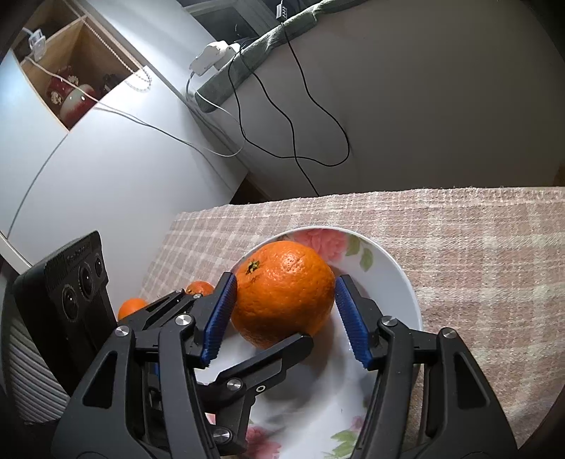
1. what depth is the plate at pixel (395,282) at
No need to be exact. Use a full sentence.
The distance from the camera to the plate at pixel (395,282) is 0.11 m.
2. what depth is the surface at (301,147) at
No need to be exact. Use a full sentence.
The distance from the camera to the surface at (301,147) is 0.53 m.
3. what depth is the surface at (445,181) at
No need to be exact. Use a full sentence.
The distance from the camera to the surface at (445,181) is 0.42 m.
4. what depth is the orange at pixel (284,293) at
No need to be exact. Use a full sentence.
The distance from the camera to the orange at pixel (284,293) is 0.11 m.
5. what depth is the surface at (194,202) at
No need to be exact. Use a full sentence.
The distance from the camera to the surface at (194,202) is 0.59 m.
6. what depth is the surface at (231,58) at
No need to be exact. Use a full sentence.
The distance from the camera to the surface at (231,58) is 0.41 m.
